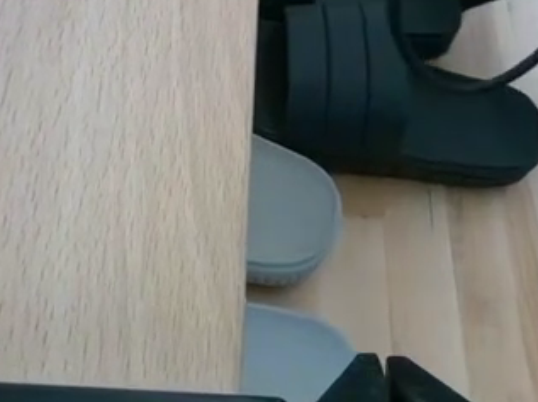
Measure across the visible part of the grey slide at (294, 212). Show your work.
True size ~ 7.3 cm
Edges: (291, 283), (298, 154)
Apparent size = sqrt((298 - 291)**2 + (283 - 154)**2) = 129 px
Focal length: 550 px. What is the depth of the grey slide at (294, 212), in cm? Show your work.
Depth = focal length * true size / apparent size = 550 * 7.3 / 129 = 31.1 cm
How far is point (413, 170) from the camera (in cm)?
35.0
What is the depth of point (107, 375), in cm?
11.7
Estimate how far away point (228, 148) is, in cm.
15.0
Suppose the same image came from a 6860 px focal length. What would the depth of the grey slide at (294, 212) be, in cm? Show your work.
Depth = focal length * true size / apparent size = 6860 * 7.3 / 129 = 388.2 cm
